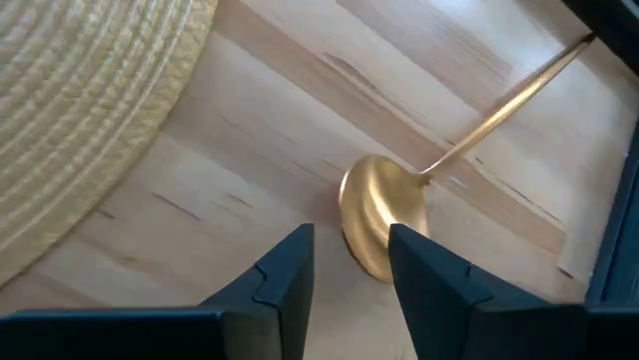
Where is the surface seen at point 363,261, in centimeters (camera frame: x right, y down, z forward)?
(1.7, 3.4, 13.6)

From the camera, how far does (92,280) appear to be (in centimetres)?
10.7

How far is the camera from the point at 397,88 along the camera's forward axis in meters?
0.159

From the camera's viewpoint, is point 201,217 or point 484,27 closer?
point 201,217

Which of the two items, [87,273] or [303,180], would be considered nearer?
[87,273]

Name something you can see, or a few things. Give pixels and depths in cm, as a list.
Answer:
- gold spoon (377,225): 13.9 cm
- placemat (81,110): 10.8 cm

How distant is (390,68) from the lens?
15.8 centimetres

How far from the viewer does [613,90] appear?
0.225 m

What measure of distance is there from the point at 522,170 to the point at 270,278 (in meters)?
0.176

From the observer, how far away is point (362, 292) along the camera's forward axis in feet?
0.469

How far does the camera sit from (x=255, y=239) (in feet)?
0.422

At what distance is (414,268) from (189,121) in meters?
0.095

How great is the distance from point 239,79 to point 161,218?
0.201ft

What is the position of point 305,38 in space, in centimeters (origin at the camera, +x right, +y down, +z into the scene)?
(-0.9, -6.3, 14.2)

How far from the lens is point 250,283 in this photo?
0.215 ft

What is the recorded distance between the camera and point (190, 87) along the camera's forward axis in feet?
0.400

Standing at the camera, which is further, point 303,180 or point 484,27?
point 484,27
